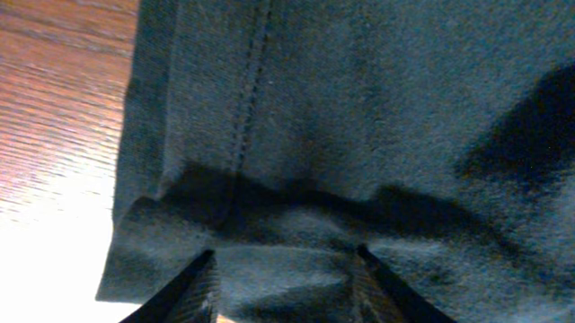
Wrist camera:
From where the picture was taken, the spot at pixel 423,309 is about 5.8 cm away.
In camera coordinates, the spot at pixel 195,26 has a depth of 7.8 cm.
The depth of the spot at pixel 233,287 is 10.3 cm.
A straight line from the spot at pixel 423,309 to the spot at pixel 210,277 would be 5.7 cm long.
The distance of the spot at pixel 195,26 from the spot at pixel 54,33 is about 4.1 cm.
Measured in 3D, the distance from the spot at pixel 70,87 to the spot at pixel 233,287 is 8.2 cm.
The camera sees the spot at pixel 101,147 at a depth of 9.0 cm.
